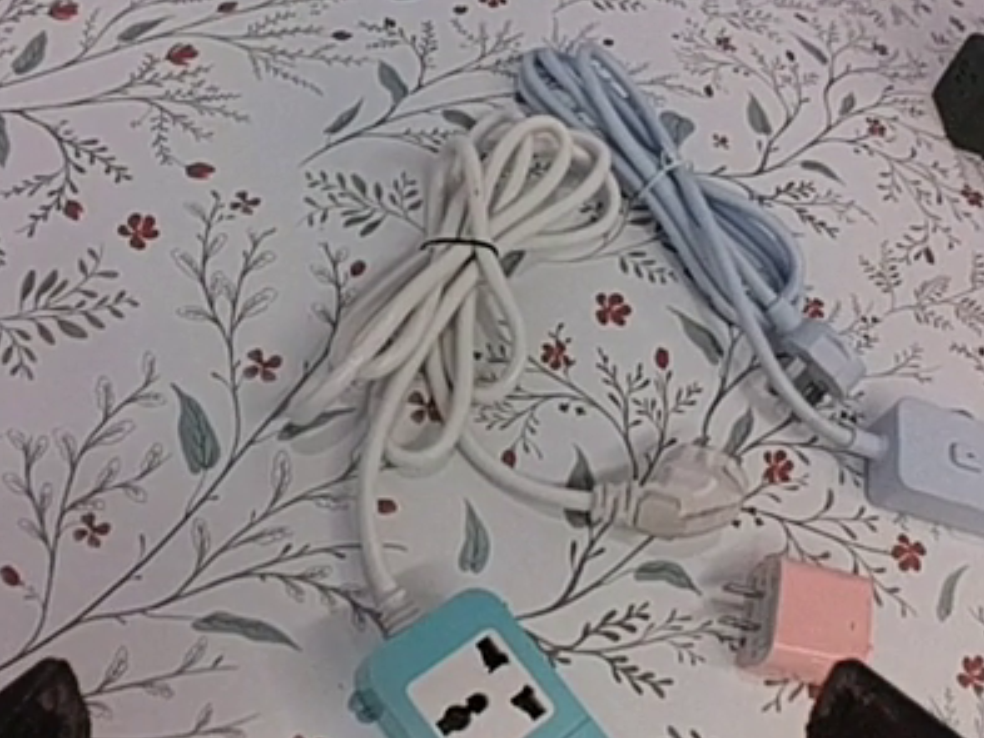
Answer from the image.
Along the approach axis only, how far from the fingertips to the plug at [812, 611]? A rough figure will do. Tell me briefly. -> 5 inches forward.
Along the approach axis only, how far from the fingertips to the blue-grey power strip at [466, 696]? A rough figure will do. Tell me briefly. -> 4 inches forward.
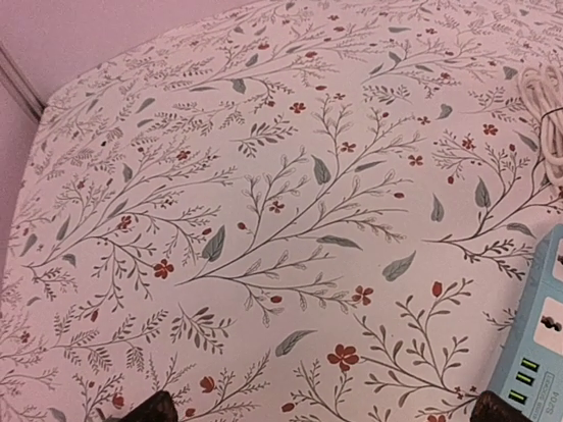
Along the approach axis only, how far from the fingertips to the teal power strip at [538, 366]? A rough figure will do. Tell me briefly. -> 3 inches forward.
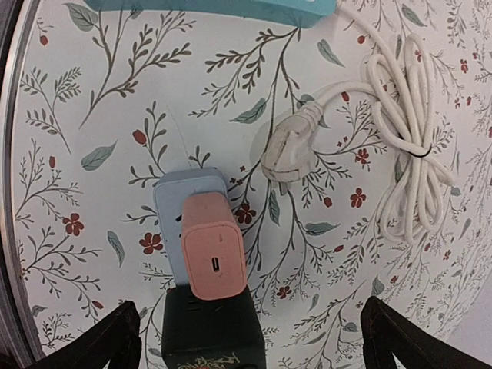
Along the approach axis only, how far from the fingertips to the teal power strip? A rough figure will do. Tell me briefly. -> 4 inches forward.
